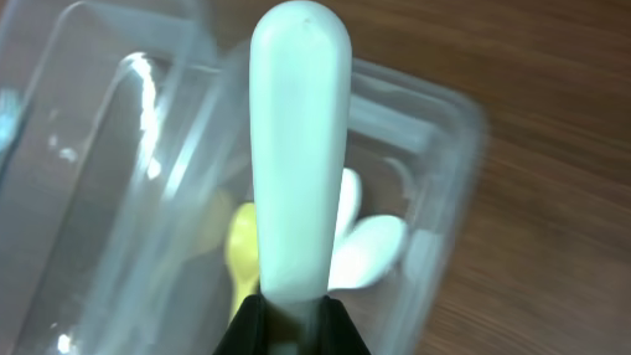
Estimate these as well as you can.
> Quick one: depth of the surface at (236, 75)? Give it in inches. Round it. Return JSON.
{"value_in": 12}
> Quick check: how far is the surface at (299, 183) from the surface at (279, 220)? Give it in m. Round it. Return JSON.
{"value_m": 0.01}
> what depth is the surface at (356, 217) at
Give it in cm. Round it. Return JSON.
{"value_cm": 28}
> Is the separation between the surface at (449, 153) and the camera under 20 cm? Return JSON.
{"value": false}
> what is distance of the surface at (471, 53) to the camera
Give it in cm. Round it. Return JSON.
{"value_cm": 29}
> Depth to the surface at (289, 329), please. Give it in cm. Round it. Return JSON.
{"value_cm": 9}
